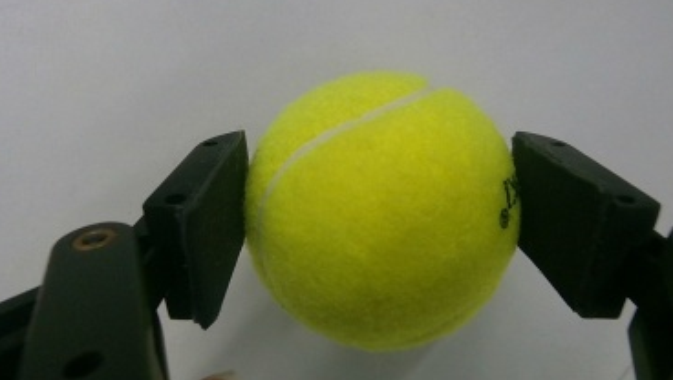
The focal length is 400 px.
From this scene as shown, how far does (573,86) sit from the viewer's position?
0.503 ft

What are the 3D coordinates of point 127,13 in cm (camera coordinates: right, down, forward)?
(-8.2, -6.9, 15.9)

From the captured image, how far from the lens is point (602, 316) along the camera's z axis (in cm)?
7.9

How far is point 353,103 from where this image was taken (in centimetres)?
7.6

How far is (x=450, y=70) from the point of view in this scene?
0.154m

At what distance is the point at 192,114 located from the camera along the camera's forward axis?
5.86 inches

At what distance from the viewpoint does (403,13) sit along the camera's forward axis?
16.0 centimetres

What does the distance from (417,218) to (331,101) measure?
0.094 feet

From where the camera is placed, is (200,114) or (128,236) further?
(200,114)

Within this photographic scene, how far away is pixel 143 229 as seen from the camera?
3.18 inches

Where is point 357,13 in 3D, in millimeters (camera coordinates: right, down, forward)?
(9, -71, 159)

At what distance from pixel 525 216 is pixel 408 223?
4.2 centimetres

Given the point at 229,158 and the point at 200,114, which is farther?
the point at 200,114

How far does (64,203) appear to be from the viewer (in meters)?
0.141

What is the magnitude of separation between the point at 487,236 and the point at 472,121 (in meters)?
0.023

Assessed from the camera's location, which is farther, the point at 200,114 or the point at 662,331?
the point at 200,114

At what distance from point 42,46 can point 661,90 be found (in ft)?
0.797

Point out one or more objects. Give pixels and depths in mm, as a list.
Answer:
- ball (381,214): 68 mm
